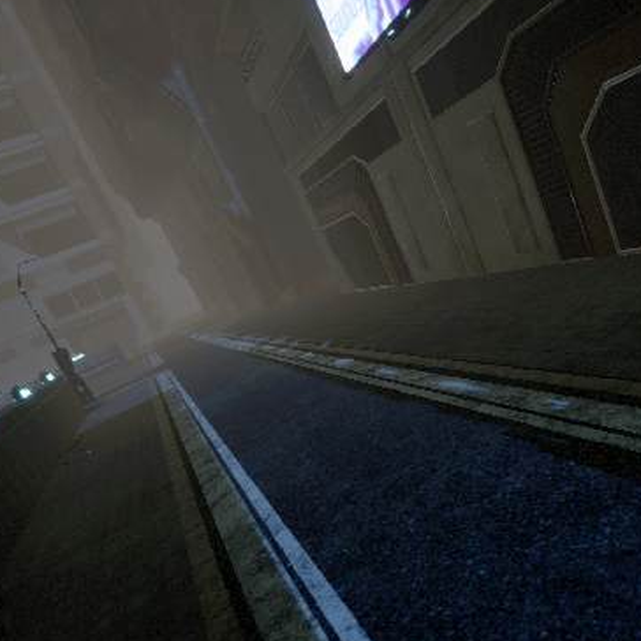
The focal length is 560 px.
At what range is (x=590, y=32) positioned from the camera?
9.84 meters

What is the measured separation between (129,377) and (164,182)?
20382 mm

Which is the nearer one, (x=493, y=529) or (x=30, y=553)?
(x=493, y=529)

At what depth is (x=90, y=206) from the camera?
71328mm

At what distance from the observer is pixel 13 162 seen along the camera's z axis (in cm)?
6711

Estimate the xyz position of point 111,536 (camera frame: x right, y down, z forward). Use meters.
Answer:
(-3.15, 3.38, 9.13)

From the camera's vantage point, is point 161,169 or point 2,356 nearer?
point 161,169

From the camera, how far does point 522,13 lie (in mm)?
11159

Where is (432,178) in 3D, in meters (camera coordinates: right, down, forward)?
(3.31, -4.02, 16.22)

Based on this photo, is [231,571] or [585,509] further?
[231,571]

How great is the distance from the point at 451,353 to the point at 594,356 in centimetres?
332

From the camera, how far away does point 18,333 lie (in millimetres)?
66421

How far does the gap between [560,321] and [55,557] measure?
8.94 m

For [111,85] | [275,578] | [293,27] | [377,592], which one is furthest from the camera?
[111,85]

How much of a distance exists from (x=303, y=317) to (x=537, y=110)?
1550 centimetres

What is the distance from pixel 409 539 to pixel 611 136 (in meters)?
8.96

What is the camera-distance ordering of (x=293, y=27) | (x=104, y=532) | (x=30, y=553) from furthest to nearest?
(x=293, y=27)
(x=30, y=553)
(x=104, y=532)

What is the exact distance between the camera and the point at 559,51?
419 inches

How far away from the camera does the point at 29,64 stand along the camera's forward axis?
69940 mm

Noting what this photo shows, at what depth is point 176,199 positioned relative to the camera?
5831cm

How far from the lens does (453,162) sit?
15153mm

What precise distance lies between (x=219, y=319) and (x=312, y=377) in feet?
136

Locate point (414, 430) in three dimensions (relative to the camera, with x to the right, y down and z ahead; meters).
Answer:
(1.31, 1.51, 7.46)
